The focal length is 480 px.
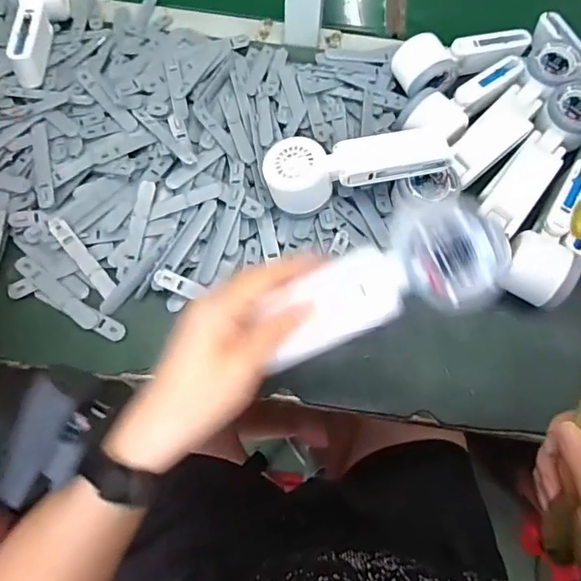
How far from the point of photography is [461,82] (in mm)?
498

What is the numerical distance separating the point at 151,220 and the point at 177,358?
211 mm

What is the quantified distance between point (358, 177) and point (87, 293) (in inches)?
10.44

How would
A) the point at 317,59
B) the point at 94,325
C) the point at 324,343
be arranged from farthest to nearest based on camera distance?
1. the point at 317,59
2. the point at 94,325
3. the point at 324,343

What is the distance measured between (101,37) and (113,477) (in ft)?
1.620

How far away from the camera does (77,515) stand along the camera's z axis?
275mm

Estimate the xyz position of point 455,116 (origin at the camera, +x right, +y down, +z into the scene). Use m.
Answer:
(0.170, -0.182, 0.476)

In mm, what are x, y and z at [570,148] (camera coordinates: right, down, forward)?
(292, -151, 481)

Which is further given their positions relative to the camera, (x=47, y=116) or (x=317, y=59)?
(x=317, y=59)

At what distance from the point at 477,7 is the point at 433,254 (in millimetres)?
1712

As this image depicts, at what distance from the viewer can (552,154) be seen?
0.472 m

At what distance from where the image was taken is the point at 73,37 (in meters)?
0.533

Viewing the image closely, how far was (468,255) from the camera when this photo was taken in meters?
0.266

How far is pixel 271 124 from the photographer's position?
475mm

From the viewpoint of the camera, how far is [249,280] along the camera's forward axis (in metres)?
0.279

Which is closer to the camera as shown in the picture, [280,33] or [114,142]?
[114,142]

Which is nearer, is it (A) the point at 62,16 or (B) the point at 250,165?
(B) the point at 250,165

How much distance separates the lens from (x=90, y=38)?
53.5cm

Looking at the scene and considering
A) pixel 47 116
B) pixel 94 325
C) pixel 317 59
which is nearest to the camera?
pixel 94 325

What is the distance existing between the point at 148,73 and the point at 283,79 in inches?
5.79

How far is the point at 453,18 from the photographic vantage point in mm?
1629

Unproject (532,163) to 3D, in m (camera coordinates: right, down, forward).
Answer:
(0.244, -0.131, 0.469)

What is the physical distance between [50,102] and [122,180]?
0.396 feet
